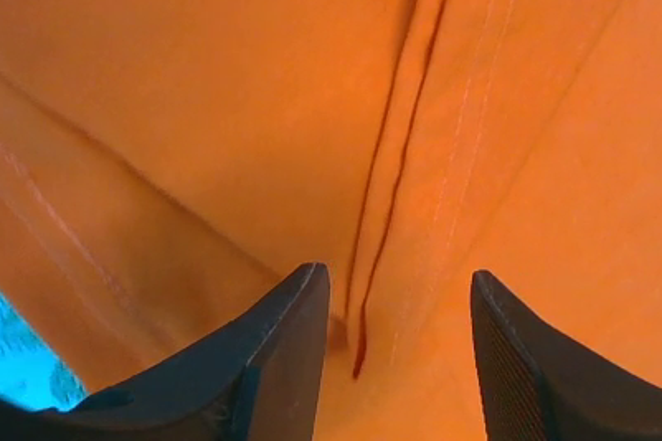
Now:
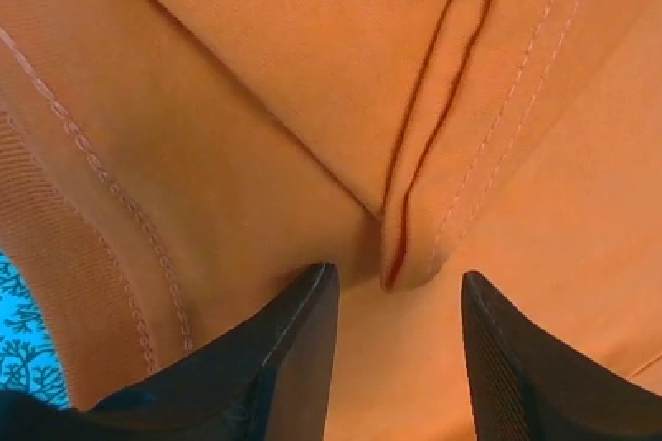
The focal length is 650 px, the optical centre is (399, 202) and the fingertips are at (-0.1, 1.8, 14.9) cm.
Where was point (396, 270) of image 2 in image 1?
[360, 363]
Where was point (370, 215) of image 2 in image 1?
[337, 321]
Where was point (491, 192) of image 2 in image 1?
[432, 293]
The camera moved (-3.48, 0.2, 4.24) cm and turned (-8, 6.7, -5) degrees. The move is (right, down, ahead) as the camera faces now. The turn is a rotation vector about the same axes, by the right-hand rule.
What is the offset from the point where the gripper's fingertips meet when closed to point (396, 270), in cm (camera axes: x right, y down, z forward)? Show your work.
Match in image 1: (360, 363)
Lens distortion: small
Corrected for the turn = (360, 363) rotated by (8, -6.7, 5) degrees = (275, 264)
Disparity in x = 275 - 396 = -121 px
Pixels from centre = 275 - 399 = -124 px
Depth = (focal length * move right - pixels from centre * move ahead) / disparity = (650 * (-3.48) - (-124) * 4.24) / (-121) = (-2262 - (-525.76)) / (-121) = -1736.24 / (-121) = 14.3 cm
Right of the camera = (x - centre x) * depth / focal length = (396 - 399) * 14.3 / 650 = -0.1 cm
Down from the camera = (y - centre y) * depth / focal length = (270 - 202) * 14.3 / 650 = 1.5 cm
Offset = (right, down, depth) - fingertips = (-0.1, 1.5, 14.3) - (-0.1, 1.8, 14.9) = (0.0, -0.3, -0.6) cm
Between the fingers? yes
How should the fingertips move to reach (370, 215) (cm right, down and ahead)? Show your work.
Match in image 1: (337, 321)
Lens distortion: small
Corrected for the turn = (337, 321) rotated by (8, -6.7, 5) degrees = (254, 221)
Disparity in x = 254 - 370 = -116 px
Pixels from centre = 254 - 399 = -145 px
Depth = (focal length * move right - pixels from centre * move ahead) / disparity = (650 * (-3.48) - (-145) * 4.24) / (-116) = (-2262 - (-614.8)) / (-116) = -1647.2 / (-116) = 14.2 cm
Right of the camera = (x - centre x) * depth / focal length = (370 - 399) * 14.2 / 650 = -0.6 cm
Down from the camera = (y - centre y) * depth / focal length = (215 - 202) * 14.2 / 650 = 0.3 cm
Offset = (right, down, depth) - fingertips = (-0.6, 0.3, 14.2) - (-0.1, 1.8, 14.9) = (-0.5, -1.5, -0.7) cm
Between the fingers? maybe
